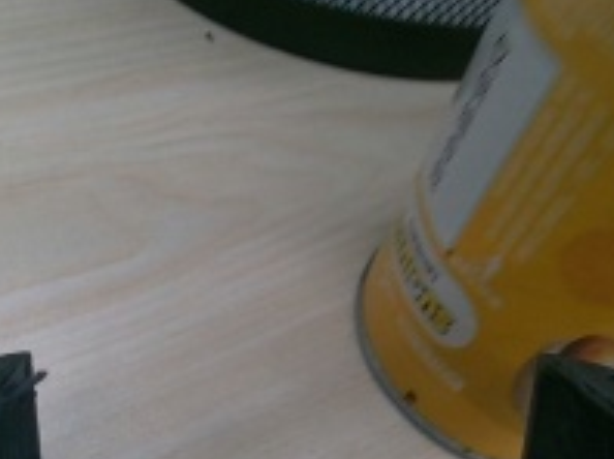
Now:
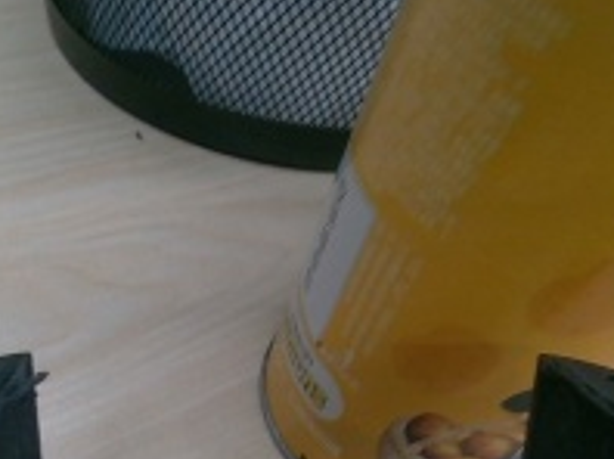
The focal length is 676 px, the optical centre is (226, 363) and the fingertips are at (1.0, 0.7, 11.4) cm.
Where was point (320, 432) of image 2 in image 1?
[439, 363]
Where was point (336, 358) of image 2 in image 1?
[473, 268]
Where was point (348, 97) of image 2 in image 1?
out of view
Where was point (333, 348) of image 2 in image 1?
[470, 257]
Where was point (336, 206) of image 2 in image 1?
[490, 72]
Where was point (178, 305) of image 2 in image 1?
[260, 222]
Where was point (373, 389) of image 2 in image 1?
[523, 305]
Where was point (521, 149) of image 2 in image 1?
out of view
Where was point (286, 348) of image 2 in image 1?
[398, 264]
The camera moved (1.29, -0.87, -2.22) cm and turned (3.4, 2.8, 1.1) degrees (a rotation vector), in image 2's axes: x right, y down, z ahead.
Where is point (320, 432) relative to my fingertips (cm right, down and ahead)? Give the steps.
Same point in image 1: (439, 363)
Lens distortion: small
With the camera's turn undone = (439, 363) rotated by (-3.4, -2.8, -1.1) degrees = (404, 399)
Disparity in x = 404 − 320 = 84 px
Pixels from centre = 404 − 226 = 178 px
Depth = (focal length × move right − pixels from centre × move ahead) ÷ disparity = (676 × 1.29 − 178 × (-2.22)) ÷ 84 = (872.04 − (-395.16)) ÷ 84 = 1267.2 ÷ 84 = 15.1 cm
Right of the camera = (x − centre x) × depth ÷ focal length = (320 − 226) × 15.1 ÷ 676 = 2.1 cm
Down from the camera = (y − centre y) × depth ÷ focal length = (432 − 363) × 15.1 ÷ 676 = 1.5 cm
Offset = (right, down, depth) − fingertips = (2.1, 1.5, 15.1) − (1.0, 0.7, 11.4) = (1.1, 0.8, 3.7) cm
Would the fingertips close on that exact spot? no
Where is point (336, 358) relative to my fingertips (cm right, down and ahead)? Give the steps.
Same point in image 1: (473, 268)
Lens distortion: small
With the camera's turn undone = (473, 268) rotated by (-3.4, -2.8, -1.1) degrees = (433, 306)
Disparity in x = 433 − 336 = 97 px
Pixels from centre = 433 − 226 = 207 px
Depth = (focal length × move right − pixels from centre × move ahead) ÷ disparity = (676 × 1.29 − 207 × (-2.22)) ÷ 97 = (872.04 − (-459.54)) ÷ 97 = 1331.58 ÷ 97 = 13.7 cm
Right of the camera = (x − centre x) × depth ÷ focal length = (336 − 226) × 13.7 ÷ 676 = 2.2 cm
Down from the camera = (y − centre y) × depth ÷ focal length = (358 − 363) × 13.7 ÷ 676 = -0.1 cm
Offset = (right, down, depth) − fingertips = (2.2, -0.1, 13.7) − (1.0, 0.7, 11.4) = (1.2, -0.8, 2.3) cm
Would the fingertips close on that exact spot? no
